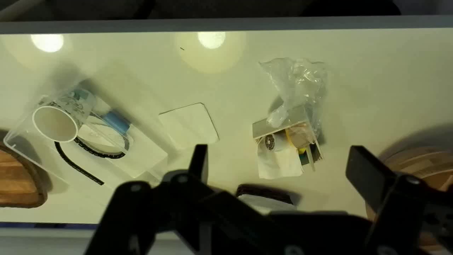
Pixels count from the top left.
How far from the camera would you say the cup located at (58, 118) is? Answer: 57.7 cm
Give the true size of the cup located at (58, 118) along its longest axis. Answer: 12.1 cm
